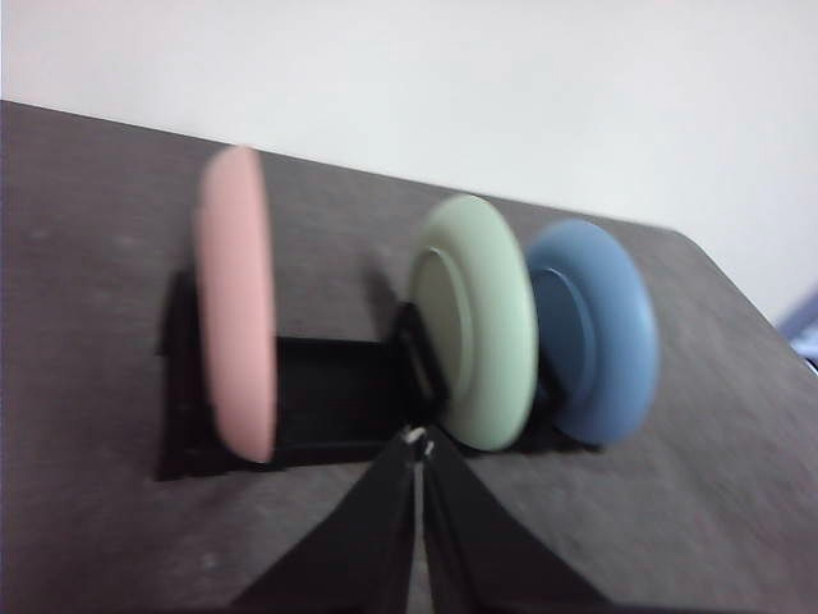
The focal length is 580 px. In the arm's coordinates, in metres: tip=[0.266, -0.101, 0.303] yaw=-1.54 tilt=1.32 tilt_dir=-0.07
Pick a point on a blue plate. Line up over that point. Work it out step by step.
Blue plate: at (594, 310)
Going straight down, the gripper lands: below the picture
Gap right in the picture ~ 0.177 m
Gap up in the picture ~ 0.265 m
Picture right, in the arm's axes = (cos(yaw), sin(yaw)) = (cos(-1.54), sin(-1.54)) = (0.031, -1.000)
Picture up, in the arm's axes = (-sin(yaw), cos(yaw)) = (1.000, 0.031)
Move = gap right * picture right + gap up * picture up = 0.177 * (0.031, -1.000) + 0.265 * (1.000, 0.031) = (0.270, -0.169) m
Target = tip + move = (0.266, -0.101) + (0.270, -0.169) = (0.536, -0.270) m
Distance to move = sqrt(0.270**2 + (-0.169)**2) = 0.319 m
Lined up before moving (within 0.02 m)? 0.319 >= 0.02, so no
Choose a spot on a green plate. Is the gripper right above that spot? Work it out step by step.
Green plate: at (469, 287)
Going straight down, the gripper lands: below the picture
Gap right in the picture ~ 0.073 m
Gap up in the picture ~ 0.237 m
Picture right, in the arm's axes = (cos(yaw), sin(yaw)) = (cos(-1.54), sin(-1.54)) = (0.031, -1.000)
Picture up, in the arm's axes = (-sin(yaw), cos(yaw)) = (1.000, 0.031)
Move = gap right * picture right + gap up * picture up = 0.073 * (0.031, -1.000) + 0.237 * (1.000, 0.031) = (0.239, -0.066) m
Target = tip + move = (0.266, -0.101) + (0.239, -0.066) = (0.505, -0.167) m
Distance to move = sqrt(0.239**2 + (-0.066)**2) = 0.248 m
Lined up (within 0.02 m)? 0.248 >= 0.02, so no
